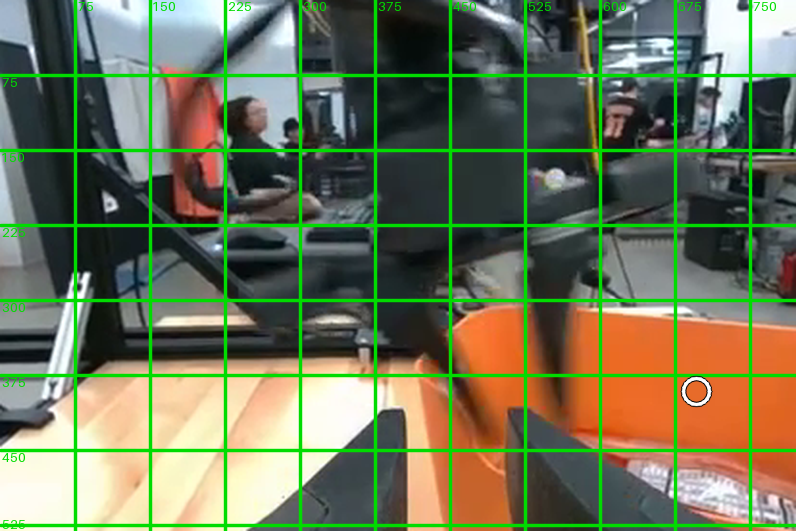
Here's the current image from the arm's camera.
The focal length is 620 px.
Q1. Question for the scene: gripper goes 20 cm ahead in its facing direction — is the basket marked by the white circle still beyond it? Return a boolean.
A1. true

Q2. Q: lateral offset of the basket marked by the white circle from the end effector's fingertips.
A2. 20.4 cm right

